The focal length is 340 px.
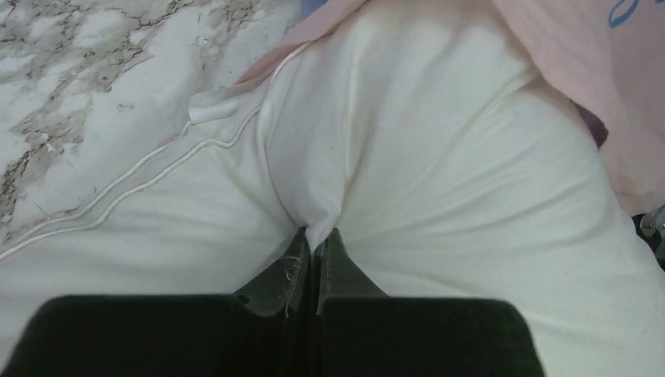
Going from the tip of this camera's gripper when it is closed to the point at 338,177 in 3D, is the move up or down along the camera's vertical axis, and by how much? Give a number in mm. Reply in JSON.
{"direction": "up", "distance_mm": 25}

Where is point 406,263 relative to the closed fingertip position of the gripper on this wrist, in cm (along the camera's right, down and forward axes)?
(3.8, 1.3, 0.1)

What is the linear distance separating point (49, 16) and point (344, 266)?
0.32m

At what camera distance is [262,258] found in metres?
0.20

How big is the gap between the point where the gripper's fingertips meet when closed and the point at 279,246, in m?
0.05

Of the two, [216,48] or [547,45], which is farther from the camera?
[216,48]

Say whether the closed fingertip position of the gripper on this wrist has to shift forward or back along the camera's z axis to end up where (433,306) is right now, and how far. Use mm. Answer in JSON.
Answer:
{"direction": "back", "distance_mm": 115}

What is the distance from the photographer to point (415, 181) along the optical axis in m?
0.15

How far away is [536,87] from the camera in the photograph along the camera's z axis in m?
0.17

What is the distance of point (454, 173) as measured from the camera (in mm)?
152

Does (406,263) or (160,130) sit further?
(160,130)

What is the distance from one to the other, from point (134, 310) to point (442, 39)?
0.556 ft

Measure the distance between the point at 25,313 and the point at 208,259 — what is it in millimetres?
137

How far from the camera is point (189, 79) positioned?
0.29 m

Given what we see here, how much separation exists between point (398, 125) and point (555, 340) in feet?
0.39

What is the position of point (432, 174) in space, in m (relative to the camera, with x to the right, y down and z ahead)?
(0.043, -0.008, 0.151)

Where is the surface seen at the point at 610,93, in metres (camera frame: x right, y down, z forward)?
(0.144, -0.051, 0.176)

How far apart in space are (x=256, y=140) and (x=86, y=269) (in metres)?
0.15

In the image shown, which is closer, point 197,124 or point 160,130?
point 197,124

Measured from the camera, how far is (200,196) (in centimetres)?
21.5

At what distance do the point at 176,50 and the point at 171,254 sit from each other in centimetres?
18.0

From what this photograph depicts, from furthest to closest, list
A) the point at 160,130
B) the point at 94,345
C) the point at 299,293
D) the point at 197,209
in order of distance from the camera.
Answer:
the point at 160,130 > the point at 197,209 > the point at 299,293 > the point at 94,345

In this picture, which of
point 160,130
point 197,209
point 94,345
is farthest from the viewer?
point 160,130

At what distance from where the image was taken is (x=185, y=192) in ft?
0.72

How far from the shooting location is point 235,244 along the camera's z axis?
0.20m

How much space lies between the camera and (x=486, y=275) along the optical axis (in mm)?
147

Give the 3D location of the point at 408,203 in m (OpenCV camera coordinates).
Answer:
(0.032, 0.005, 0.152)
